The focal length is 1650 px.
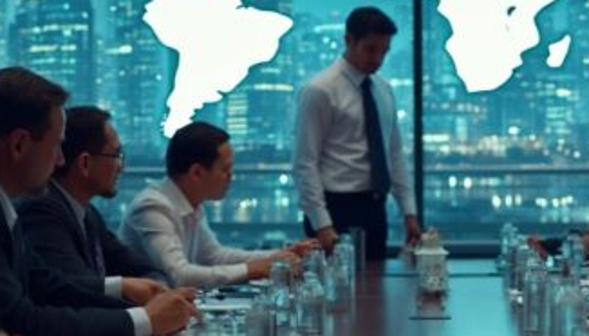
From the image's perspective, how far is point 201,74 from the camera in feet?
27.0

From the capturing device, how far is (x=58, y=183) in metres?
4.48

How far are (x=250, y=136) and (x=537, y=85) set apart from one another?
1450 mm

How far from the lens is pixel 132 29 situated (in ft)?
27.0

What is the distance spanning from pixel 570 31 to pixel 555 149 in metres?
0.59

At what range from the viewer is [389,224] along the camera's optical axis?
26.1 feet

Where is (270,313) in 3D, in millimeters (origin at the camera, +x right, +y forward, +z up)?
(-48, 3318, -290)

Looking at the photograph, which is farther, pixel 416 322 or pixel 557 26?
pixel 557 26

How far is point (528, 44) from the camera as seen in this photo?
8.12 metres

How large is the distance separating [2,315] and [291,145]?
508 centimetres

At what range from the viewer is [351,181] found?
683cm

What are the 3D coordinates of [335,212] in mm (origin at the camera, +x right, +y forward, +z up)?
(169, 6855, -183)

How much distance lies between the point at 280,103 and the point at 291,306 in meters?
4.33

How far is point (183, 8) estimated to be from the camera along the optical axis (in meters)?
8.20

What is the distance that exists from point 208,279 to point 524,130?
3.43 m

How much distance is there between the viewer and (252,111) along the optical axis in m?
8.25

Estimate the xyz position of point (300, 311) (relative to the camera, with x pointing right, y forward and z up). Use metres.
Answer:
(0.01, 3.79, -0.33)

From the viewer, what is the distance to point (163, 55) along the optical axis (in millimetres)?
8213

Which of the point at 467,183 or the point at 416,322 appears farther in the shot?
the point at 467,183

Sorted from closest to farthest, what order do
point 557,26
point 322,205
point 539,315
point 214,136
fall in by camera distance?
point 539,315
point 214,136
point 322,205
point 557,26

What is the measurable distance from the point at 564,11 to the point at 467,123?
734mm

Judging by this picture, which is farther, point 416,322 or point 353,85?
point 353,85

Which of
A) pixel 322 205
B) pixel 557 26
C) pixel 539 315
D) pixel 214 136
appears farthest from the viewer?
pixel 557 26
